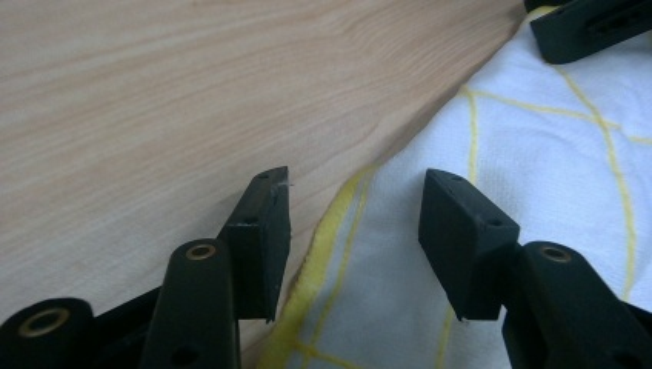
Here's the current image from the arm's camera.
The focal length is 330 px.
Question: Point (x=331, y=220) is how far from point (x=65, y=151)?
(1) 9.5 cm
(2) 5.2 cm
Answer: (1) 9.5 cm

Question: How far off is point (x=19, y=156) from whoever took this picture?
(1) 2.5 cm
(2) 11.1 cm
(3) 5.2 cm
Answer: (2) 11.1 cm

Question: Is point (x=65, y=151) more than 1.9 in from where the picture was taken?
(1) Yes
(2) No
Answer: (1) Yes

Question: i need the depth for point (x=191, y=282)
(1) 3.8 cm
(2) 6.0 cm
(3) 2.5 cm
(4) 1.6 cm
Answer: (2) 6.0 cm

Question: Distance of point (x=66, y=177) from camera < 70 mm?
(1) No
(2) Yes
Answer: (1) No

